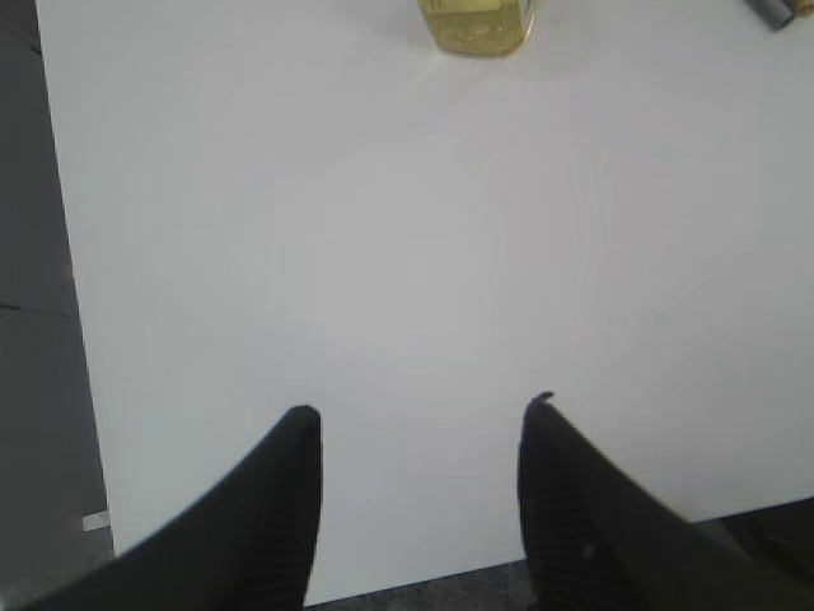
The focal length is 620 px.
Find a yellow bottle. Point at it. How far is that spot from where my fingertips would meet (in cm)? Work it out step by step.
Where the fingertips would meet: pixel (419, 449), depth ~ 12.0 cm
Yellow bottle: pixel (464, 26), depth ~ 36.2 cm
Forward = object depth - fingertip depth = 36.2 - 12.0 = 24.2 cm
Right of the fingertips ~ 3.1 cm
Down from the fingertips ~ -18.0 cm
Straight-line distance = sqrt(forward**2 + right**2 + down**2) = sqrt(24.2**2 + 3.1**2 + (-18.0)**2) = 30.3 cm
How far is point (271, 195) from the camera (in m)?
0.404
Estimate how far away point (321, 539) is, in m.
0.369
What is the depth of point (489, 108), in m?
0.377
